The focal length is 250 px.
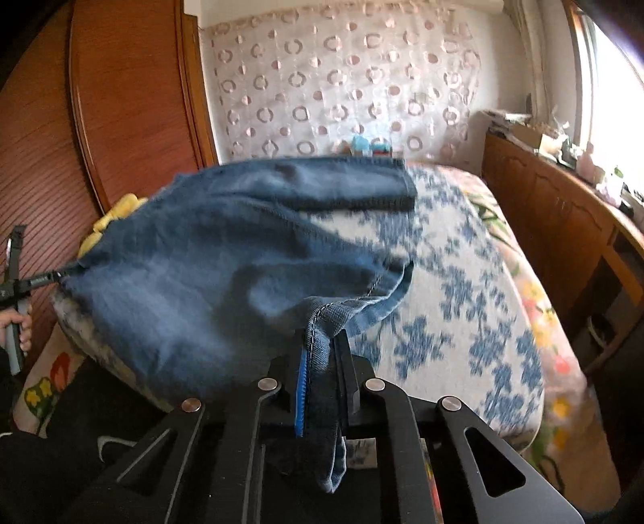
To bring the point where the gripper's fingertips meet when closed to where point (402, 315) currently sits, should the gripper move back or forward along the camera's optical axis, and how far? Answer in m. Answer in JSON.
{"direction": "forward", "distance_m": 0.056}

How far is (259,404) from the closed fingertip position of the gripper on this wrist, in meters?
0.064

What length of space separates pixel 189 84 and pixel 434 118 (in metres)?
1.735

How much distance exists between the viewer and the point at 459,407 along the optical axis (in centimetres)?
6.3

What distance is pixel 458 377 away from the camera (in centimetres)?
14.0

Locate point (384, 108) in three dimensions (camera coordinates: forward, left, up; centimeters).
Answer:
(162.9, -53.3, 135.7)

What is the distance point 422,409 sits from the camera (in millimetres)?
69

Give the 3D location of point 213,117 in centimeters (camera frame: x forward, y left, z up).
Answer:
(187.3, 96.5, 151.5)

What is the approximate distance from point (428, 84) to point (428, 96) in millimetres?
106

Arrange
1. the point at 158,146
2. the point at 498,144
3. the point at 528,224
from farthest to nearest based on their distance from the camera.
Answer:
the point at 498,144 → the point at 528,224 → the point at 158,146

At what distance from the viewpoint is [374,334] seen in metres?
0.175

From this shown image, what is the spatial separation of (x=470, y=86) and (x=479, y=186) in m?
1.221

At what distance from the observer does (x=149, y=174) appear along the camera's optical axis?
916 mm

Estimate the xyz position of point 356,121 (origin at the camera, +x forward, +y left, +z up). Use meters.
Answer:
(1.753, -0.317, 1.278)

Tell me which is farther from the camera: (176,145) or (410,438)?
(176,145)

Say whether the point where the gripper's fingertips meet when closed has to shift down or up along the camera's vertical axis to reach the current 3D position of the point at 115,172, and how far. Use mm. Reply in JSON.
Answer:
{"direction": "up", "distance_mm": 476}

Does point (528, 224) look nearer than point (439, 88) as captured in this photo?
Yes

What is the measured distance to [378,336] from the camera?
174mm

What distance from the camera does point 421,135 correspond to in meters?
1.665

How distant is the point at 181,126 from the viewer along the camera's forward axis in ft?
3.388

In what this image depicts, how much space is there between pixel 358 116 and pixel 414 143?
0.504 metres

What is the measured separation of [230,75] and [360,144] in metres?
1.315

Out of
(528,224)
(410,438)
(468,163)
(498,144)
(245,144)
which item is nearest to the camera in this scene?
(410,438)

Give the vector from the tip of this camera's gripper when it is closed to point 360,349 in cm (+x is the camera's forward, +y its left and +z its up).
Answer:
(3.8, -2.8, -1.0)

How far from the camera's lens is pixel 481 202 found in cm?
77.1

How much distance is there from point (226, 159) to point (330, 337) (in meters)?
2.518

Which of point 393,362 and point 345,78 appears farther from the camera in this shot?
point 345,78
